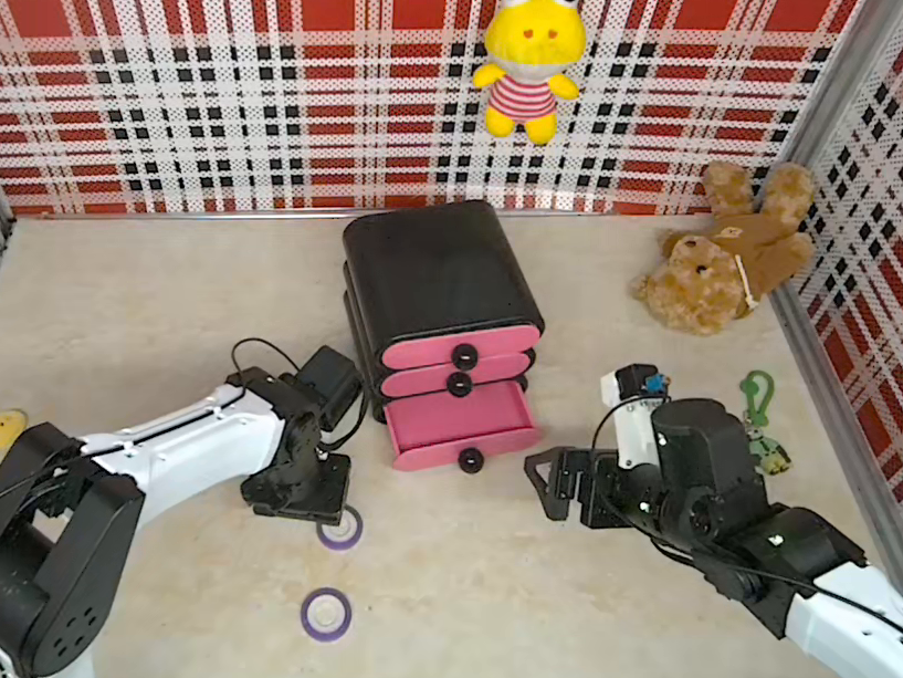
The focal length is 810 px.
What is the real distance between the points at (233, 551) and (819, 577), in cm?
58.8
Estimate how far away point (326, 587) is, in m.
0.885
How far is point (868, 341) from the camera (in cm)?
104.6
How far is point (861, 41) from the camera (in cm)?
100.8
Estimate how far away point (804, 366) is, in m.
1.091
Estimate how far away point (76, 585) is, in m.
0.471
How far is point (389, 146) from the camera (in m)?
1.216
